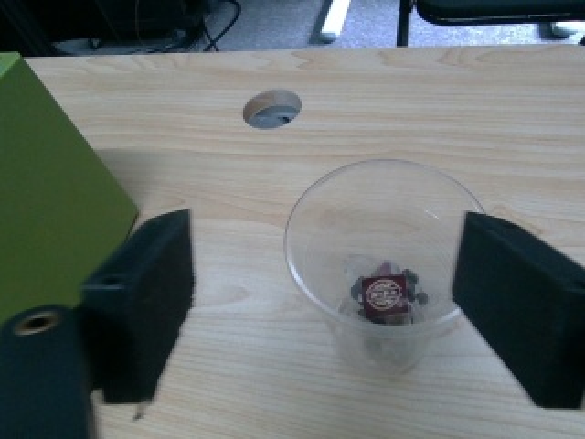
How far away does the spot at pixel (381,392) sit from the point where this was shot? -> 19.4 cm
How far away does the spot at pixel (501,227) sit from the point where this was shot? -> 9.1 cm
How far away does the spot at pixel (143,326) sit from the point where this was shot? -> 7.1 cm
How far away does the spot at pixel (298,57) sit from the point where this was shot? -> 37.0 cm
